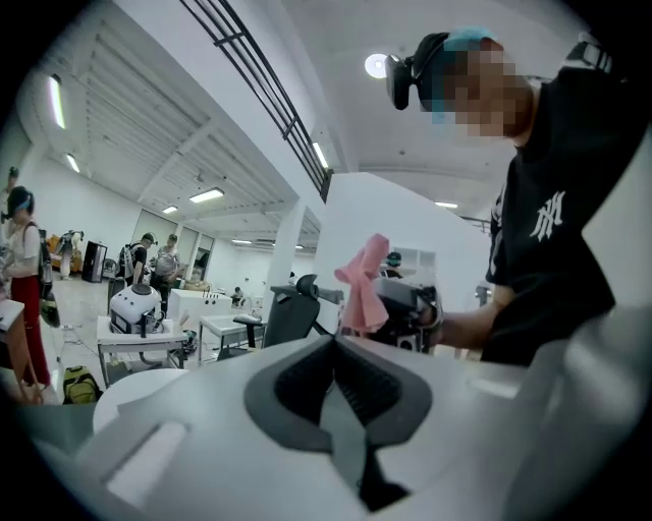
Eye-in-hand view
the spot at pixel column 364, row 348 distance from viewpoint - 0.088 m
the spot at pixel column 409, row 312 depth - 0.166 m
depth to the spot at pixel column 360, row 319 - 0.141 m
